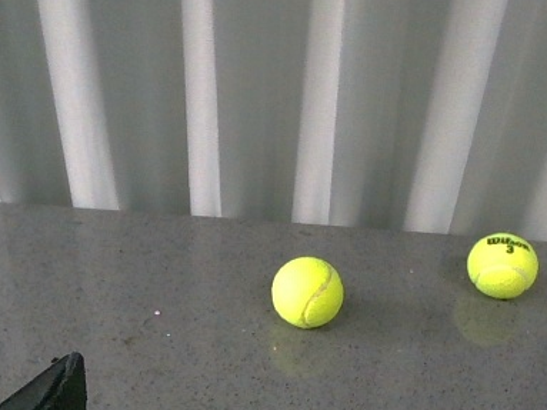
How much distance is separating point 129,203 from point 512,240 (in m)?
0.469

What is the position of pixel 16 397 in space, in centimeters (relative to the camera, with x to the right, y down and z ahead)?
(-3.9, 2.9, 8.2)

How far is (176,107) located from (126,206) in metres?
0.155

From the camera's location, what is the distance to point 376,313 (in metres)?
0.564

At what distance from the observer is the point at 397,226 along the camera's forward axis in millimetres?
746

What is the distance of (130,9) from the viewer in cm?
64.2

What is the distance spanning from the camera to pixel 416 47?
0.643m

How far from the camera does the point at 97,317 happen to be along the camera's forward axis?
53.2 centimetres

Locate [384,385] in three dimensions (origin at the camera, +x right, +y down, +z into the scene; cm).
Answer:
(9.4, 15.3, 47.3)

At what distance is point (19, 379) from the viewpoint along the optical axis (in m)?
0.451

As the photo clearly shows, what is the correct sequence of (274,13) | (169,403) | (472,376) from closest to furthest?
1. (169,403)
2. (472,376)
3. (274,13)

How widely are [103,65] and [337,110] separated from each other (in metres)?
0.270

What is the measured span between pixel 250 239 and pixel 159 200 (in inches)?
6.03

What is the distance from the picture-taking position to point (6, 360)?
18.50 inches

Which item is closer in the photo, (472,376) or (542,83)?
(472,376)

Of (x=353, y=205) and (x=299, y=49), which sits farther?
(x=353, y=205)

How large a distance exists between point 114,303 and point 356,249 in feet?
0.940

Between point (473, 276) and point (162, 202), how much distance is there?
400 millimetres

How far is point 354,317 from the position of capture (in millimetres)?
557

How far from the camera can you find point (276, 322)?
541 mm

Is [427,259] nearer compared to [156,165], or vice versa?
[427,259]

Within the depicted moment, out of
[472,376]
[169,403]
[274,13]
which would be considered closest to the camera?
[169,403]

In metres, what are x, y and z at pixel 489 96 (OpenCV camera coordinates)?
(0.238, -0.118, 0.645)
